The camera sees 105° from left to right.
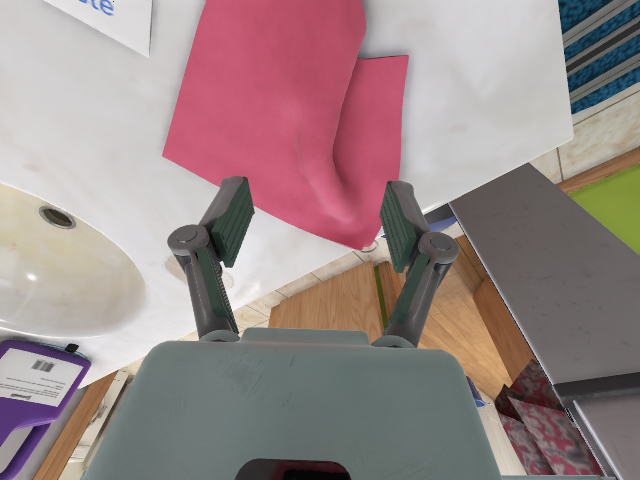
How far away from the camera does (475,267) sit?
5.106 ft

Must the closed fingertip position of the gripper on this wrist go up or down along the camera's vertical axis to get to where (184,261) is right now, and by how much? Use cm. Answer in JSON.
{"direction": "down", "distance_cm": 2.7}

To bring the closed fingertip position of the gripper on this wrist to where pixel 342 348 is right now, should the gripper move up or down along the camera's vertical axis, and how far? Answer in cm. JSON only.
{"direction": "down", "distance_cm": 4.3}

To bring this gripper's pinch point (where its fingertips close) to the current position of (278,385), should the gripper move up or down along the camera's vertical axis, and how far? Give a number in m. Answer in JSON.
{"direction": "down", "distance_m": 0.048}

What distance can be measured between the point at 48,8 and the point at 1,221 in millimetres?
483

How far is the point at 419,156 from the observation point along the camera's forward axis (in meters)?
0.214

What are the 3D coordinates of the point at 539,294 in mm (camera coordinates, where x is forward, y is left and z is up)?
(411, -363, -90)

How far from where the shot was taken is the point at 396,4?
148mm

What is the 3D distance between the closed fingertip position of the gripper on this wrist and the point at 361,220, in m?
0.131

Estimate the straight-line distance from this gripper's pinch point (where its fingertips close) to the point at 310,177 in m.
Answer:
0.067

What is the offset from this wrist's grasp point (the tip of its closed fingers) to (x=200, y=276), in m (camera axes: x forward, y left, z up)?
(-0.050, 0.039, -0.031)

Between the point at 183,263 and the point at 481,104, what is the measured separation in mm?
223

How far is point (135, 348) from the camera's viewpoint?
1.739 ft

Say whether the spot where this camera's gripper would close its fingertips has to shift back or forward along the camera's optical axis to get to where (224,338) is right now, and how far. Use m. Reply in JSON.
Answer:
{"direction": "back", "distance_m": 0.066}

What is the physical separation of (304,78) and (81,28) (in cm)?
14.8

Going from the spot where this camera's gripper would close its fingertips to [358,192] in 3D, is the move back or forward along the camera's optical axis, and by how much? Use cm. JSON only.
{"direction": "forward", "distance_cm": 9.9}

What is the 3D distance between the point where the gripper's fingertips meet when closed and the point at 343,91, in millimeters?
77

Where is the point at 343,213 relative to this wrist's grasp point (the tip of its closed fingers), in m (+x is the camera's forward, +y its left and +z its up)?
(0.098, -0.024, 0.006)

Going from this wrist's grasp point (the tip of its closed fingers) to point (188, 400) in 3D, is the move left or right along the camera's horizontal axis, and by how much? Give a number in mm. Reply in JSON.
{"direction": "left", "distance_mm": 23}

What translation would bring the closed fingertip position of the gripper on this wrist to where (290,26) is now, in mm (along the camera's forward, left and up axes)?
(12, 16, 108)
